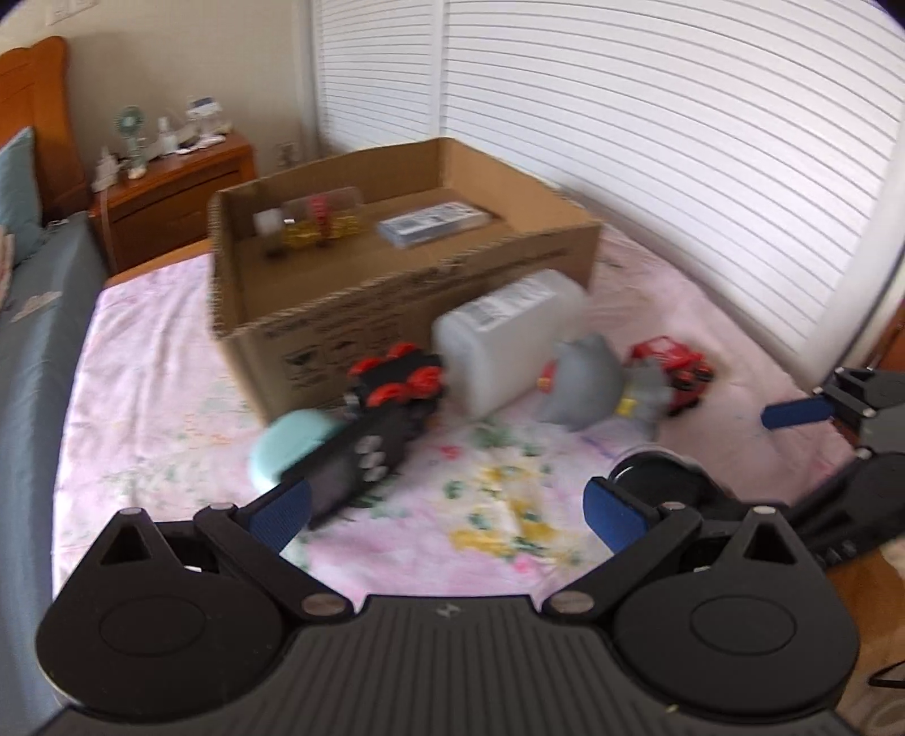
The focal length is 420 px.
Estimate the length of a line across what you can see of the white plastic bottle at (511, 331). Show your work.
True size ≈ 5.8 cm
Endpoints: (493, 292), (535, 382)
Size in pixels = √((535 - 493)² + (382 - 292)²) = 99 px
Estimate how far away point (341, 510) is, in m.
0.204
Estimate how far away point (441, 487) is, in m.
0.216
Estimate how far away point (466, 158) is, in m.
0.382
